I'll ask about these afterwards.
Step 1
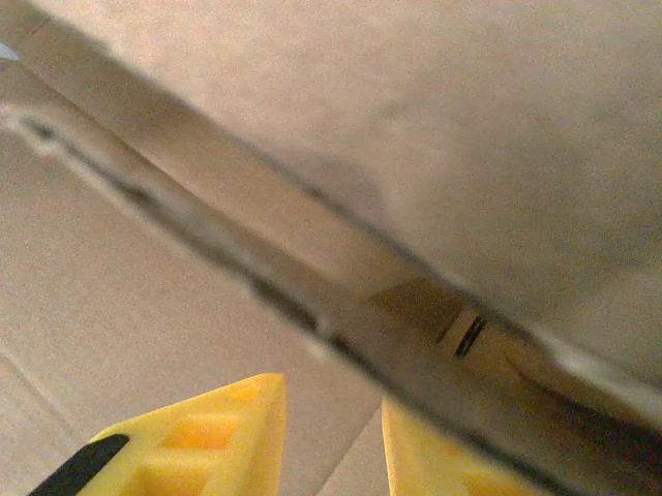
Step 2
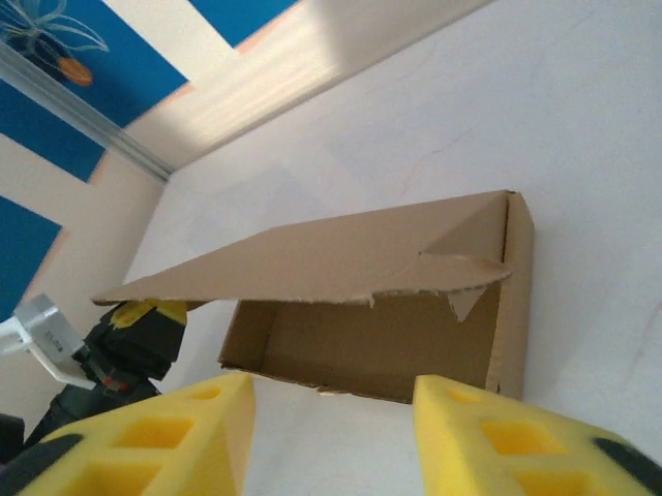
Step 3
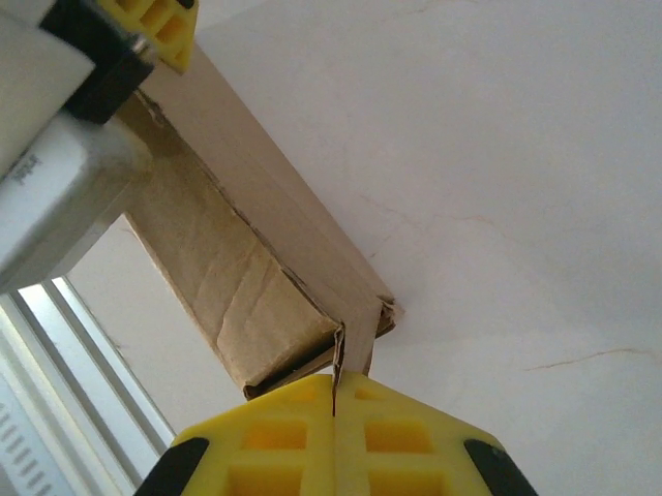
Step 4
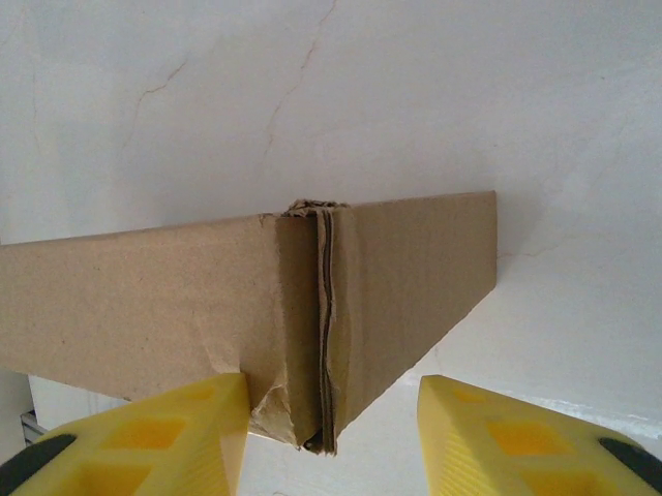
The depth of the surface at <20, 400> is 26.1 inches.
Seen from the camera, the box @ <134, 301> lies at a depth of 4.3 inches.
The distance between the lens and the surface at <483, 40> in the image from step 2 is 19.4 inches.
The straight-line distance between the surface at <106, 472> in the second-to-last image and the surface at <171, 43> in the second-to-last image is 12.0 inches.
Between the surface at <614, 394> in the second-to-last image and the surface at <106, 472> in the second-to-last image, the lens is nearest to the surface at <614, 394> in the second-to-last image.
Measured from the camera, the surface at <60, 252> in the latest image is 5.2 inches away.
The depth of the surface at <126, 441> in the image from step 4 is 2.7 inches.
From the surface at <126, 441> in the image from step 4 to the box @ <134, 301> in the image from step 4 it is 2.0 inches.
